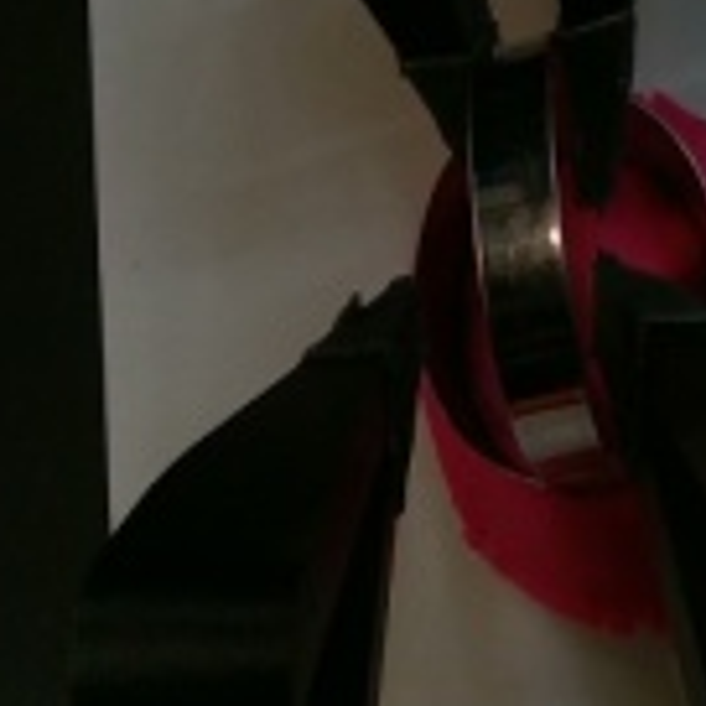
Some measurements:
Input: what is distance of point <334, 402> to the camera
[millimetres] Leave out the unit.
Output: 104
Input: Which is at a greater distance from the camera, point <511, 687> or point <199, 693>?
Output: point <511, 687>
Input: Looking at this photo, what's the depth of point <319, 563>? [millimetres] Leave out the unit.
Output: 80
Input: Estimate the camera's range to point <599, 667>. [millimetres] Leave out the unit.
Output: 159
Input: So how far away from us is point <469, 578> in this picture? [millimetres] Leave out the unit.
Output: 170
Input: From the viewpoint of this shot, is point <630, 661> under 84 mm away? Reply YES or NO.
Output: NO
